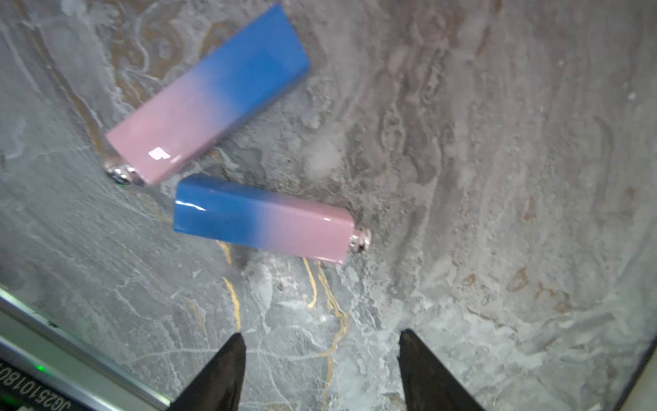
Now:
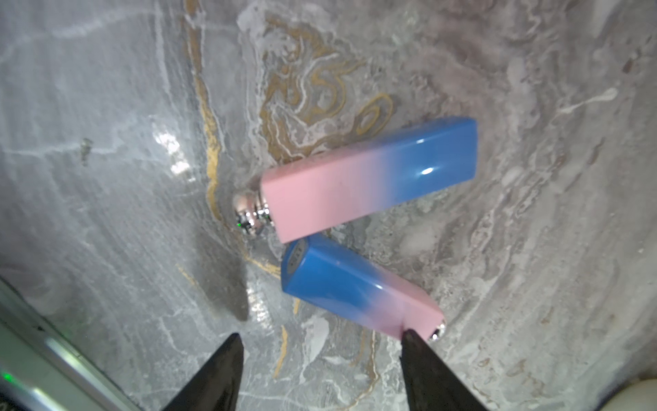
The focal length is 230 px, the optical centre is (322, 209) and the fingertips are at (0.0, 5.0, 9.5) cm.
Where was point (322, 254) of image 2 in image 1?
[191, 185]
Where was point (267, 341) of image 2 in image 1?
[216, 295]
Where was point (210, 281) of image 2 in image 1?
[141, 248]
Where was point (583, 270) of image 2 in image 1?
[554, 141]
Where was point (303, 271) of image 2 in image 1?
[181, 206]
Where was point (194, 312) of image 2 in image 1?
[140, 279]
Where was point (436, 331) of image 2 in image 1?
[360, 246]
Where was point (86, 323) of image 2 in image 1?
[62, 305]
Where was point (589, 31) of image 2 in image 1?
out of view
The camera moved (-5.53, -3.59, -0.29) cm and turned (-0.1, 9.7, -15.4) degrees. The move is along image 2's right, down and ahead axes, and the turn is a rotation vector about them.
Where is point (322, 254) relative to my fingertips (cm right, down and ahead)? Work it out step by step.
Match in image 1: (191, 185)
Lens distortion: small
Corrected for the turn = (191, 185) rotated by (0.1, -9.7, 15.4) degrees = (147, 138)
Disparity in x = 147 - 322 = -175 px
Pixels from centre = 147 - 322 = -175 px
Depth = (focal length * move right - pixels from centre * move ahead) / disparity = (230 * (-5.53) - (-175) * (-0.29)) / (-175) = (-1271.9 - 50.75) / (-175) = -1322.65 / (-175) = 7.6 cm
Right of the camera = (x - centre x) * depth / focal length = (322 - 322) * 7.6 / 230 = 0.0 cm
Down from the camera = (y - centre y) * depth / focal length = (254 - 209) * 7.6 / 230 = 1.5 cm
Offset = (right, down, depth) - fingertips = (0.0, 1.5, 7.6) - (0.0, 5.0, 9.5) = (0.0, -3.5, -1.9) cm
Would the fingertips close on that exact spot? no
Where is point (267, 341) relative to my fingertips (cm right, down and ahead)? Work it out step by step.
Match in image 1: (216, 295)
Lens distortion: small
Corrected for the turn = (216, 295) rotated by (0.1, -9.7, 15.4) degrees = (143, 264)
Disparity in x = 143 - 267 = -124 px
Pixels from centre = 143 - 322 = -179 px
Depth = (focal length * move right - pixels from centre * move ahead) / disparity = (230 * (-5.53) - (-179) * (-0.29)) / (-124) = (-1271.9 - 51.91) / (-124) = -1323.81 / (-124) = 10.7 cm
Right of the camera ≈ -2.5 cm
Down from the camera ≈ 5.8 cm
Offset = (right, down, depth) - fingertips = (-2.5, 5.8, 10.7) - (0.0, 5.0, 9.5) = (-2.5, 0.8, 1.2) cm
Would the fingertips close on that exact spot? maybe
